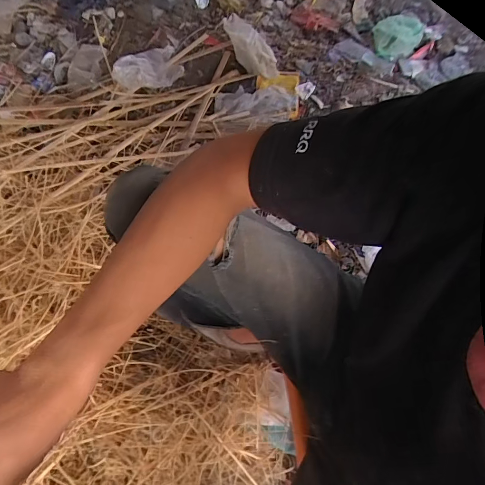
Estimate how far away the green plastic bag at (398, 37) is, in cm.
118.6
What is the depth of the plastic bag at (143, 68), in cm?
109.6
